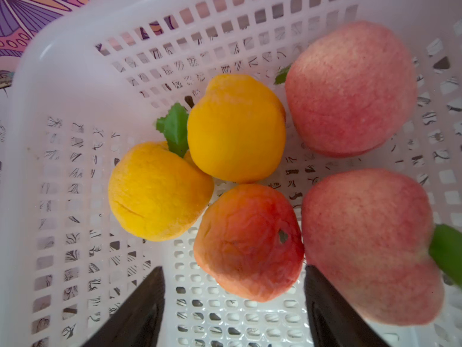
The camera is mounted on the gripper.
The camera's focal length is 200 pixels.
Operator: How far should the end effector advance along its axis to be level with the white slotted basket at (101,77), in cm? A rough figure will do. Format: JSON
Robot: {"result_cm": 10}
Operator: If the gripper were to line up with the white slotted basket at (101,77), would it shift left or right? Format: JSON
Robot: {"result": "left"}
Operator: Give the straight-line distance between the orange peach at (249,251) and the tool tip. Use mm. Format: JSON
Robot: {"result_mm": 16}
